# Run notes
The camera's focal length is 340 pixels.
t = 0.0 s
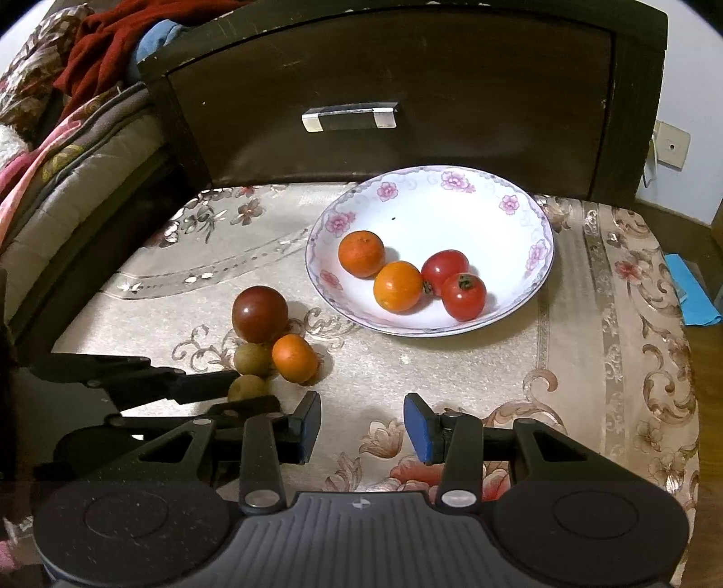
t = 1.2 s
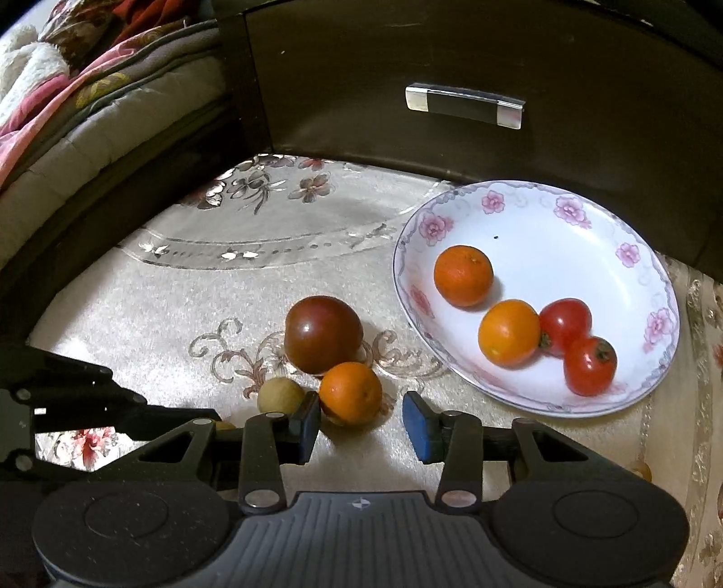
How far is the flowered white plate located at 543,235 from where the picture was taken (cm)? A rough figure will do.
22 centimetres
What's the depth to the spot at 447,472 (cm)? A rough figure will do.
7 centimetres
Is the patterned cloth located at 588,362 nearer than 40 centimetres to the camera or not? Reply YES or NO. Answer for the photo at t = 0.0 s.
YES
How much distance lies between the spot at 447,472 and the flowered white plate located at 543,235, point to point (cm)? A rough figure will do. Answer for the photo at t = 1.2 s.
21 centimetres
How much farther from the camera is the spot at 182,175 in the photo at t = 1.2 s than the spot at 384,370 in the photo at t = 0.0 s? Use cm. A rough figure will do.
11 centimetres
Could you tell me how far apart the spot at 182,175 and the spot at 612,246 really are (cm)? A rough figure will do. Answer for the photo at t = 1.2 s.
42 centimetres
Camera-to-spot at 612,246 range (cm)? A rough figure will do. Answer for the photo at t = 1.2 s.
19 centimetres
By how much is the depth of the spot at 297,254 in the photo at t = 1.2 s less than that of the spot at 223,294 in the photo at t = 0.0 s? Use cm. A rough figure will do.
4 centimetres
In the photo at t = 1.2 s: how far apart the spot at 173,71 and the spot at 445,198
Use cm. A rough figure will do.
33 centimetres
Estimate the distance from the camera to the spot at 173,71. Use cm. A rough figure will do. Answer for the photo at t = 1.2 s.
25 centimetres
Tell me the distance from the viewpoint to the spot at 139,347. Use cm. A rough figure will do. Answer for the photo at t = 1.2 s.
21 centimetres
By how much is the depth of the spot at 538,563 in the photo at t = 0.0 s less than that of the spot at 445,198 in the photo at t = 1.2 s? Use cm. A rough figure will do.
18 centimetres
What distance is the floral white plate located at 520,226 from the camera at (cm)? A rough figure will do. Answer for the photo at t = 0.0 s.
24 centimetres
